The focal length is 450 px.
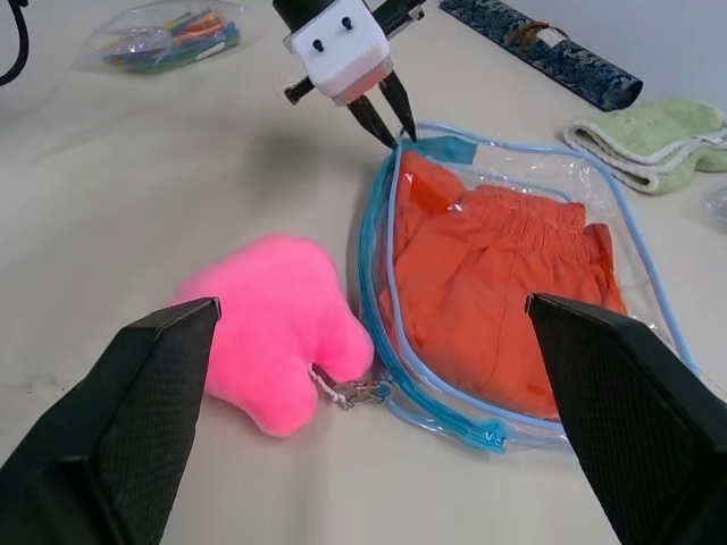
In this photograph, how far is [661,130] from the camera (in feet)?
1.75

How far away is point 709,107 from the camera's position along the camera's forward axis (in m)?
0.59

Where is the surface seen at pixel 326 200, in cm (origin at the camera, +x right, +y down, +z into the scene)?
(-2.4, -5.4, 34.3)

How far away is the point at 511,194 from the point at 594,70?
0.41 metres

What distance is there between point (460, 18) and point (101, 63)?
0.60m

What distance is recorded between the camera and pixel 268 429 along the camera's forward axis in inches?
8.05

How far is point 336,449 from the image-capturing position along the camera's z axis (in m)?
0.22

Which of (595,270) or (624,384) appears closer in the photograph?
(624,384)

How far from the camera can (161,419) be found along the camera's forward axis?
7.1 centimetres

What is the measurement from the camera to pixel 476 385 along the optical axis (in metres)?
0.23

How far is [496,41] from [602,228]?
0.51m

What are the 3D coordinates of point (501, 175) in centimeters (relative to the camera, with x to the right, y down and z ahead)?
(13.6, -9.0, 42.2)

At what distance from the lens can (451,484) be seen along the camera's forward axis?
21.5 cm

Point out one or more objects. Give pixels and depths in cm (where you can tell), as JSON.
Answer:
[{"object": "clear plastic pouch", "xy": [636, 244]}, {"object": "orange cloth", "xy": [500, 284], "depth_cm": 28.5}]

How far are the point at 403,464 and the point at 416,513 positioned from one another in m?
0.02

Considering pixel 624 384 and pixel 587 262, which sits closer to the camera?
pixel 624 384

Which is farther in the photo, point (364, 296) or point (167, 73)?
point (167, 73)

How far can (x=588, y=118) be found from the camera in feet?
1.75
